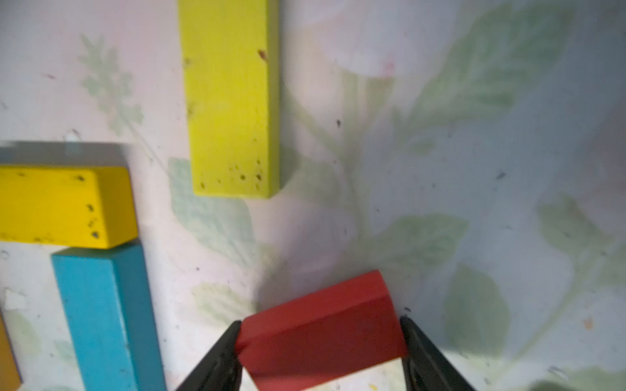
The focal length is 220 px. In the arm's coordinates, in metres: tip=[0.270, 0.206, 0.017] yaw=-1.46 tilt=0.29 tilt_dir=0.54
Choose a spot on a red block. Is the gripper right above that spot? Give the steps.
Red block: pixel (322, 338)
Where the gripper would land: (314, 325)
Gap right in the image: about 0.005 m
Gap up in the image: about 0.006 m (measured parallel to the ground, though from here the point appears below the landing spot)
Image right, in the arm's axes = (cos(yaw), sin(yaw)) = (cos(-1.46), sin(-1.46)) = (0.111, -0.994)
Image up, in the arm's axes = (-sin(yaw), cos(yaw)) = (0.994, 0.111)
Move = gap right * image right + gap up * image up = 0.005 * (0.111, -0.994) + 0.006 * (0.994, 0.111) = (0.007, -0.004) m
New position = tip + move = (0.270, 0.206) + (0.007, -0.004) = (0.277, 0.202) m
Length of the move = sqrt(0.007^2 + (-0.004)^2) = 0.008 m
Lined up (within 0.02 m)? 0.008 < 0.02, so yes
